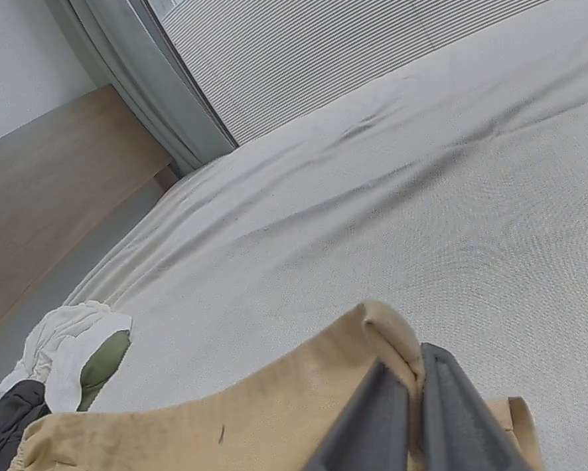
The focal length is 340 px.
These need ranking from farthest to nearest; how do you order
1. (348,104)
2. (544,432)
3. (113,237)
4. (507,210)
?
(113,237)
(348,104)
(507,210)
(544,432)

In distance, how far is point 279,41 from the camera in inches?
41.82

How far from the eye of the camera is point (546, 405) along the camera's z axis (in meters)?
0.106

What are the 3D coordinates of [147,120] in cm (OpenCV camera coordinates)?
(-57.2, -40.3, 127.4)

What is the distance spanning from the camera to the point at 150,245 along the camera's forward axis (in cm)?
78.5

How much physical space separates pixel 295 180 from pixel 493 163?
0.321 m

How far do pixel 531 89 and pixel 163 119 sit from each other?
4.090 feet

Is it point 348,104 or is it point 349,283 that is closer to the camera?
point 349,283

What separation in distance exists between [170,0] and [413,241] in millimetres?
1346

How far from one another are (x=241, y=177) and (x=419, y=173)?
20.73 inches

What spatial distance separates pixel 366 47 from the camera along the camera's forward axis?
96.6 cm

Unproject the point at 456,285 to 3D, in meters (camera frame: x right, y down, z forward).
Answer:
(0.091, 0.031, 0.184)

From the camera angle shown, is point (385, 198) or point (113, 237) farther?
point (113, 237)

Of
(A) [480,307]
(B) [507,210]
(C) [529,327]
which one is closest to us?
(C) [529,327]

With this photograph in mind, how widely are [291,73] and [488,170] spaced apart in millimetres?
1017

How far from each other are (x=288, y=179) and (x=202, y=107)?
2.762 feet

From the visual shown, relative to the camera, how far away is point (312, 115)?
926 mm

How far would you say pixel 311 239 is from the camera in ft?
1.112

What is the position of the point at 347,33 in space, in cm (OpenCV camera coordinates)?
(13.8, -63.1, 96.3)

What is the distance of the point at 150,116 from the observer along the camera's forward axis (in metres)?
1.258

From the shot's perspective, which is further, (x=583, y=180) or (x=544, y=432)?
(x=583, y=180)

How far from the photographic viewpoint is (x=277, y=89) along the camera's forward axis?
1.159 meters

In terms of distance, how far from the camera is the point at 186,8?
3.648 ft
